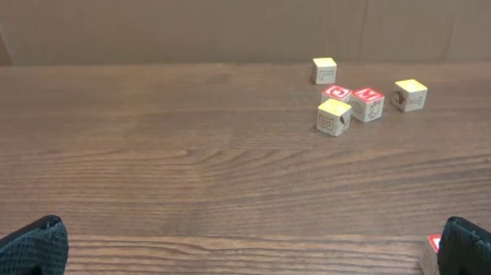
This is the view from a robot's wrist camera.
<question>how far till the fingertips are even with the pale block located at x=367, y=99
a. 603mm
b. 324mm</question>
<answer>b. 324mm</answer>
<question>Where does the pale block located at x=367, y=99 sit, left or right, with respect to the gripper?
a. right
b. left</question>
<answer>a. right</answer>
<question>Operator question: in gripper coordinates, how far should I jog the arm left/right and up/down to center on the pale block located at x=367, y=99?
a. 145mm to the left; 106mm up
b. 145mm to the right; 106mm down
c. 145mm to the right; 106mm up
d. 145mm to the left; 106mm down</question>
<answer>b. 145mm to the right; 106mm down</answer>
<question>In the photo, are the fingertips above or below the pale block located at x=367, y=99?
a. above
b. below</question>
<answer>b. below</answer>
